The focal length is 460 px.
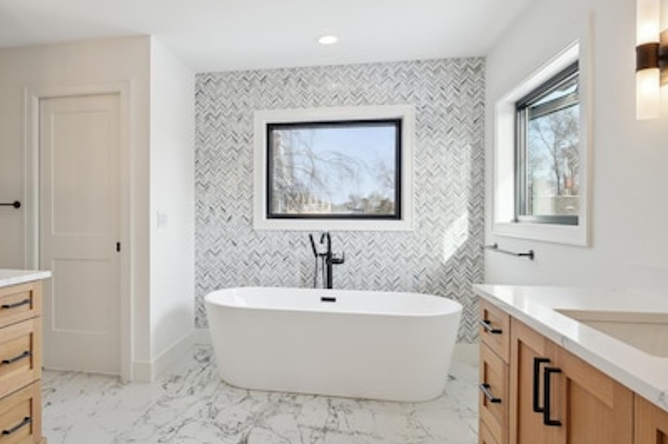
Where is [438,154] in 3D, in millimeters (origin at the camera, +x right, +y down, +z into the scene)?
(817, -554, 3913)

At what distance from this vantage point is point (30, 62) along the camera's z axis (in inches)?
122

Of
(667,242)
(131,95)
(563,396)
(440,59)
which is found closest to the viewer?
(563,396)

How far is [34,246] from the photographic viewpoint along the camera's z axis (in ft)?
10.2

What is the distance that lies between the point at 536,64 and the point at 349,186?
68.0 inches

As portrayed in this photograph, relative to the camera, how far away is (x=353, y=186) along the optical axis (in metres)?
4.09

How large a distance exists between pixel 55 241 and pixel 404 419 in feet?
8.91

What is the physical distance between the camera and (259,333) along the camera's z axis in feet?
9.79

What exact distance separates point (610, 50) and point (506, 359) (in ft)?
4.60

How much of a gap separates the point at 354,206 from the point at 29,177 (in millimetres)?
2632

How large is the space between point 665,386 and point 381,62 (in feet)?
11.3

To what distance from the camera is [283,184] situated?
4.10m

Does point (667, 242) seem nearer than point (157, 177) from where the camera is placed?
Yes

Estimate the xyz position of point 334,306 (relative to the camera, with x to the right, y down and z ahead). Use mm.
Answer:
(-20, 661, 3615)

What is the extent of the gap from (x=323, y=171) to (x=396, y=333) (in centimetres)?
172

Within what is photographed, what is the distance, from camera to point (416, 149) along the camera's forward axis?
3916 millimetres

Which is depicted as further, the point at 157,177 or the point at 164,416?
the point at 157,177

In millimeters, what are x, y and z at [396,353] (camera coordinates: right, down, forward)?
(367, 821, 2952)

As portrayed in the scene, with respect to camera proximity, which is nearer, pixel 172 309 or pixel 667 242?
pixel 667 242

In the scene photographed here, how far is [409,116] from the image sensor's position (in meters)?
3.91

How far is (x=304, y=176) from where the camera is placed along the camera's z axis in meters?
4.11

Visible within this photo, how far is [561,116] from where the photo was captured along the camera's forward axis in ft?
9.42

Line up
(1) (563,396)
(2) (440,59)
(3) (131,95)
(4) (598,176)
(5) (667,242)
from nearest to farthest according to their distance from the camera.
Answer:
1. (1) (563,396)
2. (5) (667,242)
3. (4) (598,176)
4. (3) (131,95)
5. (2) (440,59)
